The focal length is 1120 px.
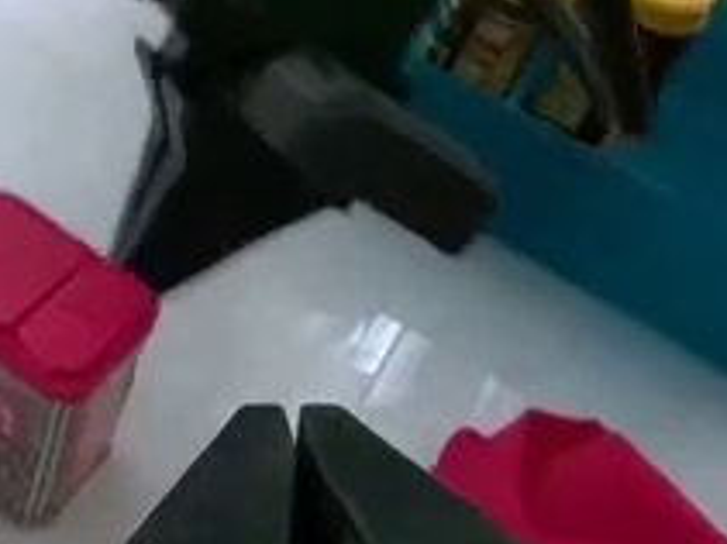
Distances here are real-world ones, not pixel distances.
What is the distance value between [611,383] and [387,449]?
40.7 cm

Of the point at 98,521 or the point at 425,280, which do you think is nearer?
the point at 98,521

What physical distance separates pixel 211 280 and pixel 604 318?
7.04 inches

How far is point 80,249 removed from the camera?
315 millimetres

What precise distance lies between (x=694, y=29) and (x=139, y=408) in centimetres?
27.3

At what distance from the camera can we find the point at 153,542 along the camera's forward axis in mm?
73

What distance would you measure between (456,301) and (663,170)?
0.552 ft

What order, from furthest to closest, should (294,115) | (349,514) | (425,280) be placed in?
(425,280)
(294,115)
(349,514)

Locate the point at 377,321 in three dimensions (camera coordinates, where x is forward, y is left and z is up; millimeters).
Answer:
(462, -4, -20)

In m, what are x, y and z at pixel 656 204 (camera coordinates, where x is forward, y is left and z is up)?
(0.470, -0.115, 0.027)

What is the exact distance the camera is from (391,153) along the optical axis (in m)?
0.256

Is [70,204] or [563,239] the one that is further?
[563,239]

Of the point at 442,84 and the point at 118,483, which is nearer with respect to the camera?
the point at 118,483

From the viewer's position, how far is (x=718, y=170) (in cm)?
60.9

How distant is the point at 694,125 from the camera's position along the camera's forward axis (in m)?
0.624

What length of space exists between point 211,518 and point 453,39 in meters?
0.417

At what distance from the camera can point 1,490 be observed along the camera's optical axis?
340 millimetres

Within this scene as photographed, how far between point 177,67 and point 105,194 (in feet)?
0.499

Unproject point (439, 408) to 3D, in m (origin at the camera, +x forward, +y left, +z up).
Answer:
(0.446, -0.028, -0.053)

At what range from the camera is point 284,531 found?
7.6 centimetres

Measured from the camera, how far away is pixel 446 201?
264 millimetres

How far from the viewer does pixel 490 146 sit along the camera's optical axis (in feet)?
1.577

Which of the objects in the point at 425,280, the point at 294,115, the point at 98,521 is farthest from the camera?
the point at 425,280
